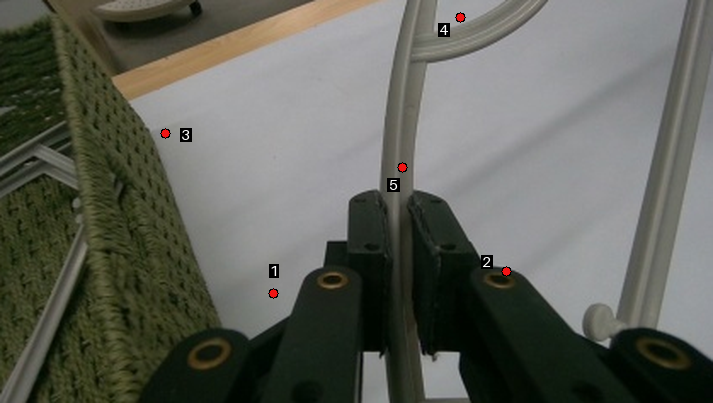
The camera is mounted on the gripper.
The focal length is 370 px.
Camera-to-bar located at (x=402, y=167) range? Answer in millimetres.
approx. 96 mm
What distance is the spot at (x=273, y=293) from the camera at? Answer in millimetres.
approx. 256 mm
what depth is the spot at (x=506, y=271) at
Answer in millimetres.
approx. 74 mm
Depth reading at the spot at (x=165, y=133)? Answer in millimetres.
approx. 359 mm
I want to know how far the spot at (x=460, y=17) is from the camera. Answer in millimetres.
approx. 440 mm
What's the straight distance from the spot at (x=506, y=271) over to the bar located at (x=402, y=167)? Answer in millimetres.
approx. 36 mm
